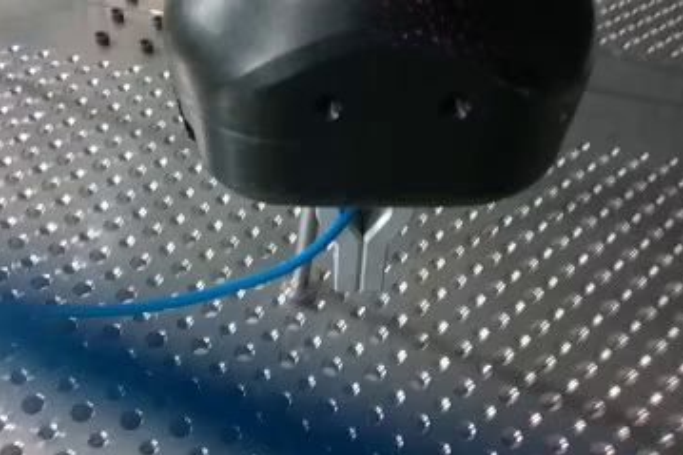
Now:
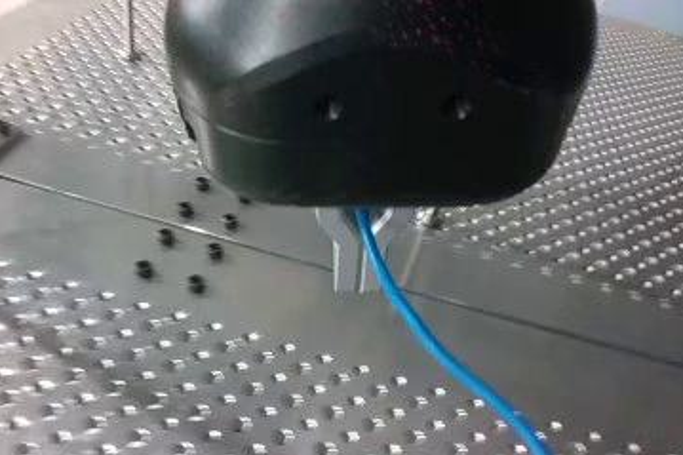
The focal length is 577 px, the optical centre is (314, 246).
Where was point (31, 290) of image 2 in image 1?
[15, 57]
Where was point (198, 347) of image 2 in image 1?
[157, 86]
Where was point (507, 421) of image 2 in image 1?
hidden
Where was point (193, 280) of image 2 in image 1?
[146, 42]
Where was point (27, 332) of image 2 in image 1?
[19, 83]
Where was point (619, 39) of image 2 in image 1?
out of view
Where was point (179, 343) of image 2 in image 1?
[141, 84]
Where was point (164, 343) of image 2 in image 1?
[129, 85]
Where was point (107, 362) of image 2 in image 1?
[86, 98]
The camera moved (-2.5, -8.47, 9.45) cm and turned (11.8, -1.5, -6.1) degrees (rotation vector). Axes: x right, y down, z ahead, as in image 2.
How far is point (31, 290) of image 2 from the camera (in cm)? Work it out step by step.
In image 1: (15, 57)
Lens distortion: small
Without the rotation = (15, 57) rotated by (-11.8, 1.5, 6.1) degrees = (62, 156)
Disparity in y = 156 − 290 = -134 px
Pixels from centre = 156 − 246 = -90 px
Depth = (focal length × move down − pixels from centre × move ahead) ÷ disparity = (577 × (-8.47) − (-90) × 9.45) ÷ (-134) = (-4887.19 − (-850.5)) ÷ (-134) = -4036.69 ÷ (-134) = 30.1 cm
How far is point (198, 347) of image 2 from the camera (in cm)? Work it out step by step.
In image 1: (157, 86)
Lens distortion: small
Without the rotation = (157, 86) rotated by (-11.8, 1.5, 6.1) degrees = (189, 195)
Disparity in y = 195 − 347 = -152 px
Pixels from centre = 195 − 246 = -51 px
Depth = (focal length × move down − pixels from centre × move ahead) ÷ disparity = (577 × (-8.47) − (-51) × 9.45) ÷ (-152) = (-4887.19 − (-481.95)) ÷ (-152) = -4405.24 ÷ (-152) = 29.0 cm
